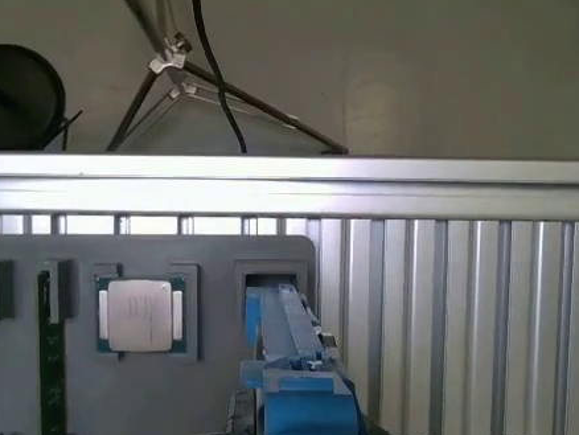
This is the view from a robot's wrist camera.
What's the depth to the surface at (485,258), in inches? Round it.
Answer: 14
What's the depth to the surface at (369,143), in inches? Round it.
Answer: 46
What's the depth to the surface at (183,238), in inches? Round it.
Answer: 12
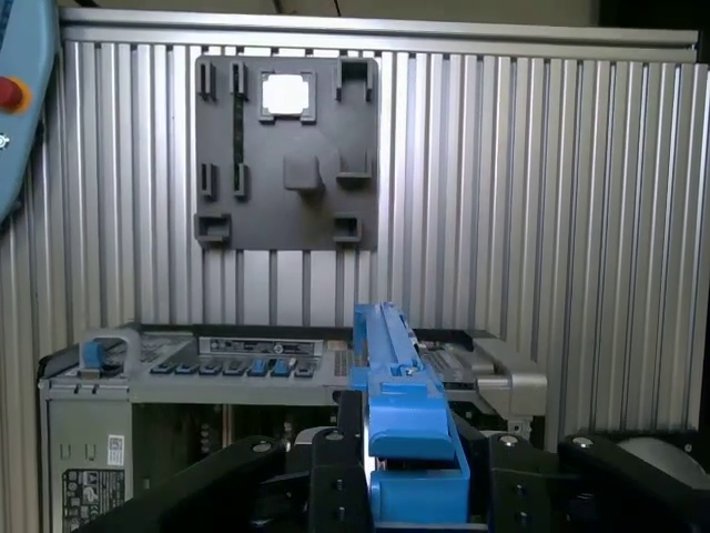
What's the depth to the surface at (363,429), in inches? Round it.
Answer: 5
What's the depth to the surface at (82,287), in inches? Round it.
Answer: 20
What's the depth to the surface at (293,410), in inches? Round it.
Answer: 19
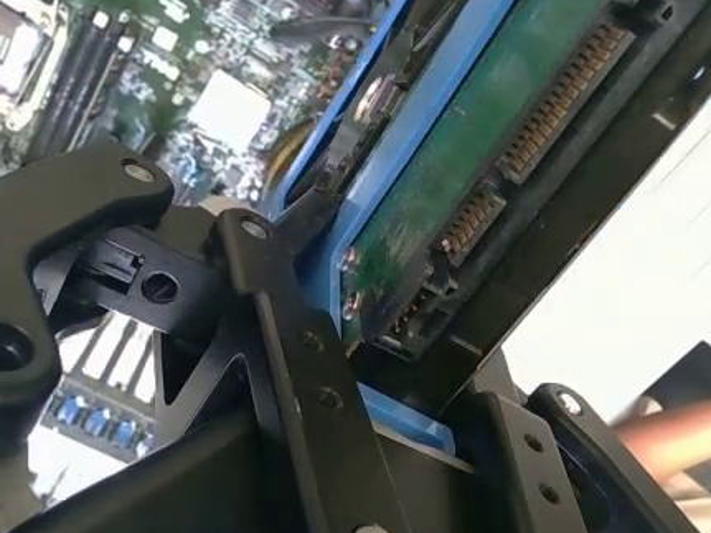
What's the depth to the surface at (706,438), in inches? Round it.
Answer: 34
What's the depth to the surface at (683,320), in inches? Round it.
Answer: 24
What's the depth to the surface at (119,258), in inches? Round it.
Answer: 4
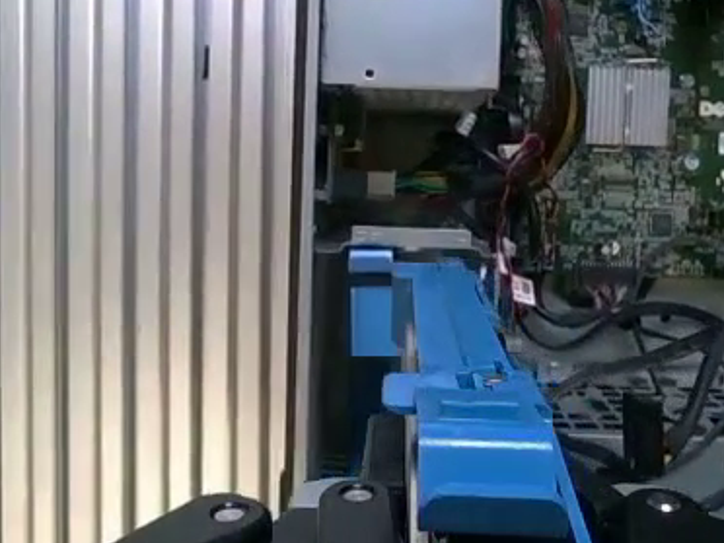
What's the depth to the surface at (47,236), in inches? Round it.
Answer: 18
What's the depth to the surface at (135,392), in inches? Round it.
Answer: 19
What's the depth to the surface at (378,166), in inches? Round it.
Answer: 13
